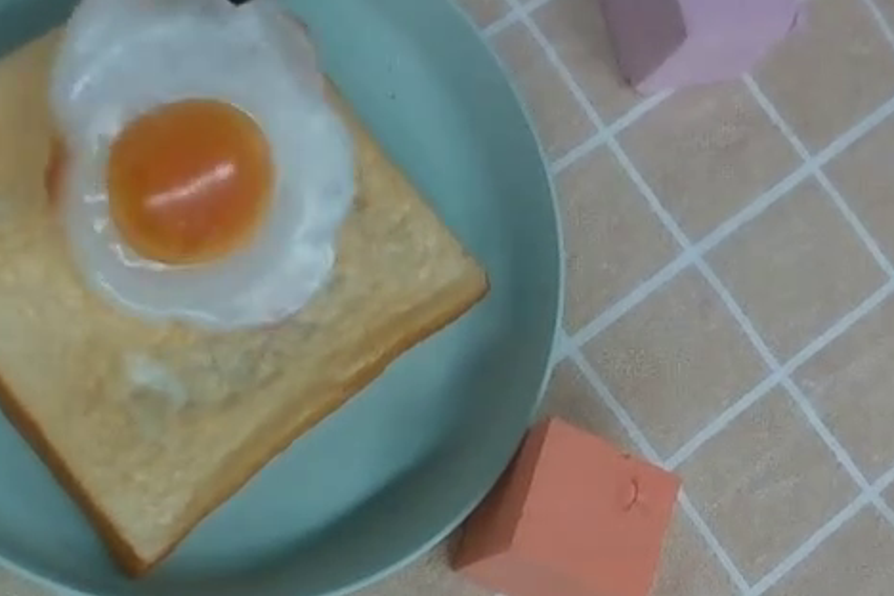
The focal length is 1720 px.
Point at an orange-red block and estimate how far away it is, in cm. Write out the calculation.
Location: (566, 524)
Endpoints: (493, 489), (658, 567)
Size in the image = √((658 − 493)² + (567 − 489)²) = 183 px
Actual size ≈ 4.2 cm
Distance from the camera = focal length × actual size / size in the image = 1720 × 4.2 / 183 = 39.5 cm
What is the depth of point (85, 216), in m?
0.393
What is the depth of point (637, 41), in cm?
45.7
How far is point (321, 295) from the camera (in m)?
0.410
